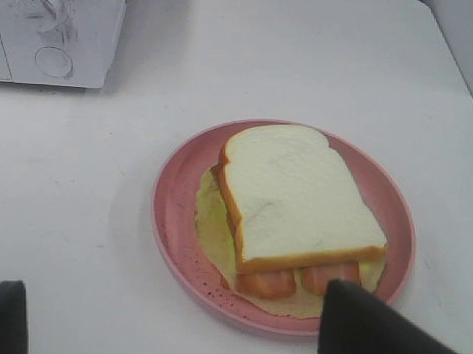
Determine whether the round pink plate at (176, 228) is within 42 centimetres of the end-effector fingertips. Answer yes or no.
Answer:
Yes.
